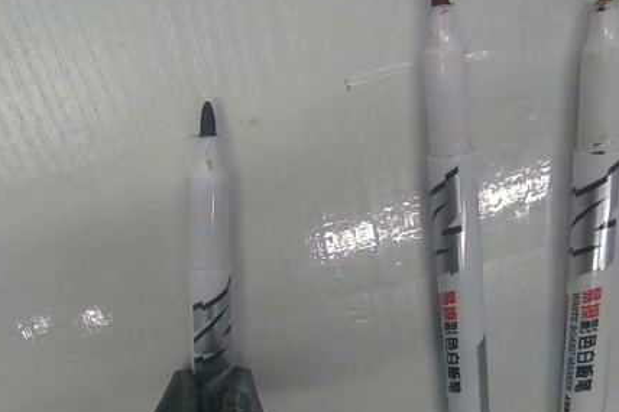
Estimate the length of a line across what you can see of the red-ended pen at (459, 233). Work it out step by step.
Actual size ≈ 1.0 cm
Endpoints: (431, 235), (480, 233)
Apparent size = √((480 - 431)² + (235 - 233)²) = 49 px
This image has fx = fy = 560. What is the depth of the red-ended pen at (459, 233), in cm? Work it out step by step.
Distance from the camera = focal length × actual size / apparent size = 560 × 1.0 / 49 = 11.4 cm
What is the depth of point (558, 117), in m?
0.12
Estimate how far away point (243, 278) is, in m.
0.13
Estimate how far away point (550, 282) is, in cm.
13.6
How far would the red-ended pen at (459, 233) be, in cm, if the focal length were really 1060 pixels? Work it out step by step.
Distance from the camera = focal length × actual size / apparent size = 1060 × 1.0 / 49 = 21.6 cm
